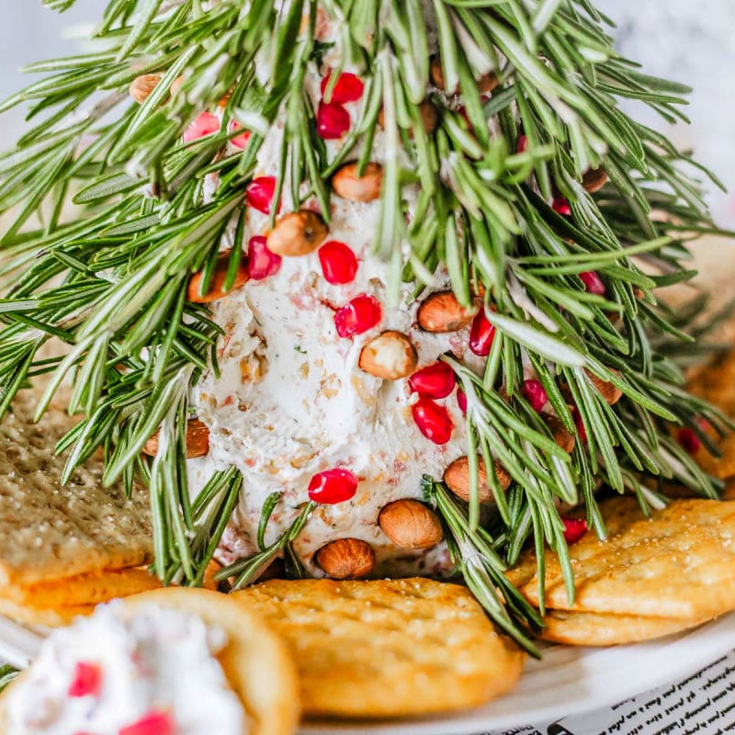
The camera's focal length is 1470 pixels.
please estimate depth for the square cracker at 1,484
I'd estimate 0.280 meters.
